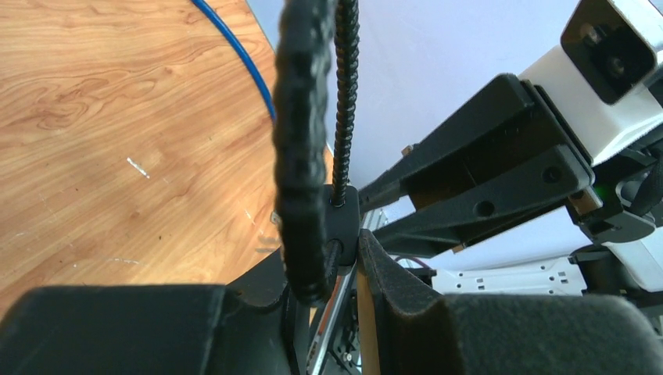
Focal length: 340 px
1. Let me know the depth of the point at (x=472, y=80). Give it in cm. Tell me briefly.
The range from the camera to the point at (x=472, y=80) is 64.0 centimeters.
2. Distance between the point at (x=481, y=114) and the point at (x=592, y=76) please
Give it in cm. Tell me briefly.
The distance from the point at (x=481, y=114) to the point at (x=592, y=76) is 5.0 centimeters.
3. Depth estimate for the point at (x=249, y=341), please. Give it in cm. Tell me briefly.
Along the camera's viewing axis, the point at (x=249, y=341) is 5.0 centimeters out.
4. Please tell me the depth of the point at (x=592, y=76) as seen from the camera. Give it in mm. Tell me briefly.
The camera is separated from the point at (x=592, y=76) by 153 millimeters.
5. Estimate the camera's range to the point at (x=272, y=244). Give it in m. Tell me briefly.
The camera sees the point at (x=272, y=244) at a depth of 0.456 meters.
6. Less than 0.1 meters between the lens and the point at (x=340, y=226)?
No
